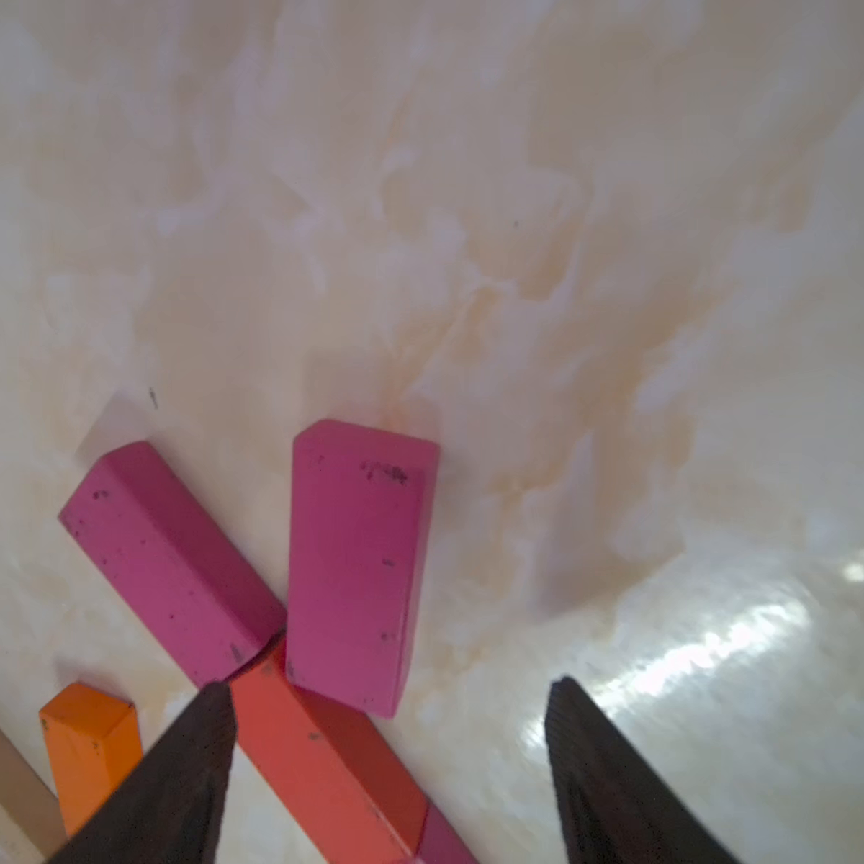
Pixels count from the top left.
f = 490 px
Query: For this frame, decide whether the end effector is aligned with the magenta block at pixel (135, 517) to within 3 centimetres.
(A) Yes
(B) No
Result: B
